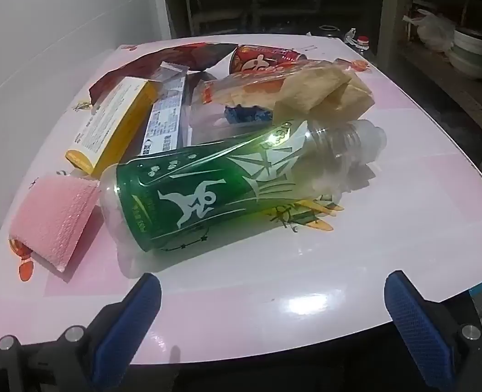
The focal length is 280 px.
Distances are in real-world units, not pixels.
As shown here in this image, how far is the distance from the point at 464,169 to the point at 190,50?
0.35 meters

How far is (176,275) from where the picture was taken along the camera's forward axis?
18.8 cm

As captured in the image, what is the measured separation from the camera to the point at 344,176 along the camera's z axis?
20.2 centimetres

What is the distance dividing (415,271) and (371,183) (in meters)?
0.10

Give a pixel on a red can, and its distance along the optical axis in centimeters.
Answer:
[268,59], 31.6 centimeters

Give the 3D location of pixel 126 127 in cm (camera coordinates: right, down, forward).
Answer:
(-11.1, -6.6, 24.8)

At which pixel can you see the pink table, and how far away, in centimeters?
(272, 301), 17.1 centimeters

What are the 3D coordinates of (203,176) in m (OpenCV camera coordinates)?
(-0.023, -0.011, 0.168)

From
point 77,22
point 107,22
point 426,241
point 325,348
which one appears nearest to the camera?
point 325,348

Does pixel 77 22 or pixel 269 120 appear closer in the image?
pixel 269 120

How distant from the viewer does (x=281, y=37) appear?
56.2 centimetres

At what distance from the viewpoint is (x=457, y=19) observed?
0.74 meters

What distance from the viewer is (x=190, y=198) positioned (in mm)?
167

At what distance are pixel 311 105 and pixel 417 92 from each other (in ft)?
4.05

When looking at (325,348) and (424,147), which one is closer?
(325,348)

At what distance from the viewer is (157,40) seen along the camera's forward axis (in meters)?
1.10

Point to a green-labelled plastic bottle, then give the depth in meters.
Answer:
[222, 187], 0.170 meters

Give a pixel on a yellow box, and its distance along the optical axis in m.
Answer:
(115,125), 0.243 m

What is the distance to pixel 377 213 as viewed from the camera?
21.2 centimetres

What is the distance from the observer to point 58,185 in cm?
21.2

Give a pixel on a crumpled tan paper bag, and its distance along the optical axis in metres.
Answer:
(318,93), 0.181 metres

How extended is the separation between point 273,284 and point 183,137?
14.0 centimetres
